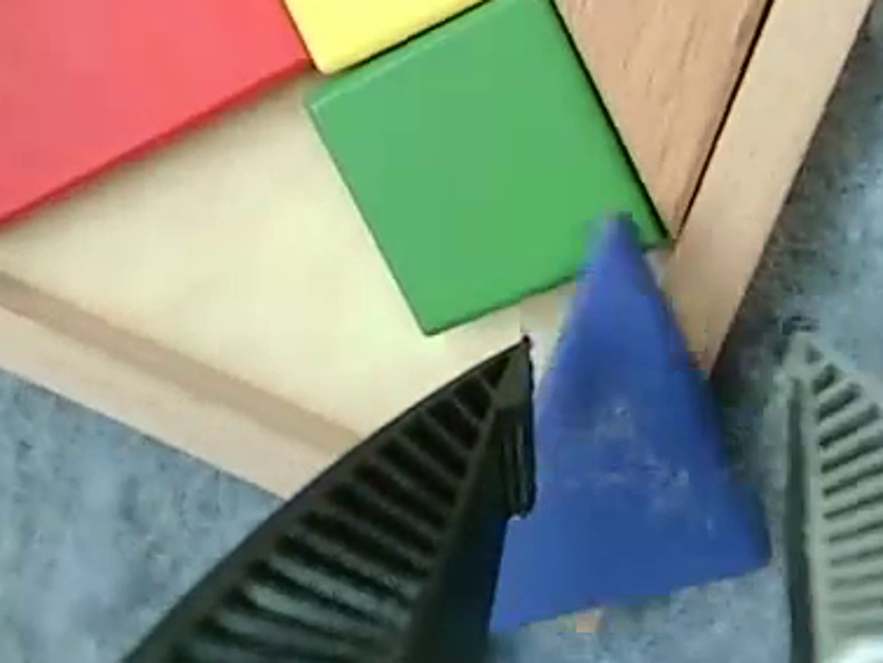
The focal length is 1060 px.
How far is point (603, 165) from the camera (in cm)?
12.8
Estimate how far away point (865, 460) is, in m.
0.102
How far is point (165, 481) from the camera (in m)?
0.169
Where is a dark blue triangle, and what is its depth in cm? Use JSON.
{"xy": [645, 514], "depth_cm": 13.6}
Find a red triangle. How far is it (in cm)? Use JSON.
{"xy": [122, 19], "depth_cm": 13.8}
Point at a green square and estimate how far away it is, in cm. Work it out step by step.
Position in the image: (471, 144)
Endpoints: (421, 35), (543, 289)
Span in pixels = √((543 - 421)² + (289 - 35)²) = 282 px
Physical span ≈ 3.5 cm
Depth = focal length × physical span / span in pixels = 1060 × 3.5 / 282 = 13.2 cm
